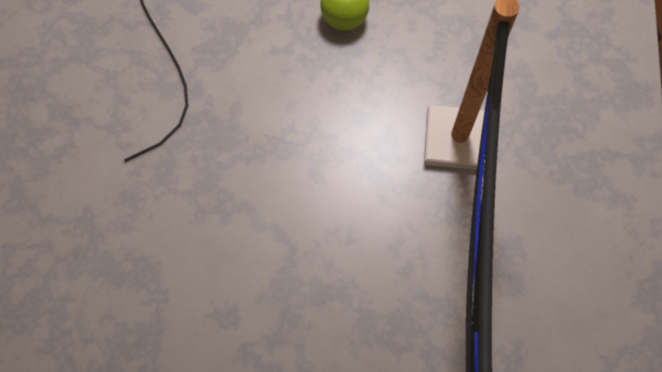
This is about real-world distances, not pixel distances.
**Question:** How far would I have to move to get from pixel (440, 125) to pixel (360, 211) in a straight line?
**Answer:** My estimate is 5.6 in.

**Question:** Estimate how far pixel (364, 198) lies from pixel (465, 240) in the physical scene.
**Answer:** Looks like 4.9 in.

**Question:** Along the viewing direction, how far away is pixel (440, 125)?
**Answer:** 31.7 in.

